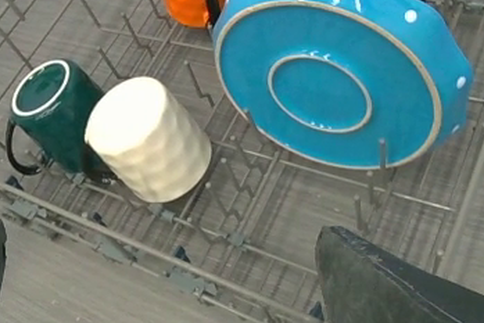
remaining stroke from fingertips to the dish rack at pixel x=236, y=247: 0.16 meters.
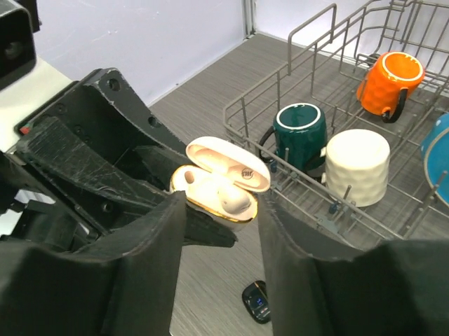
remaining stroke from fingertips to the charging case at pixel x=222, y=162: 0.02 meters.
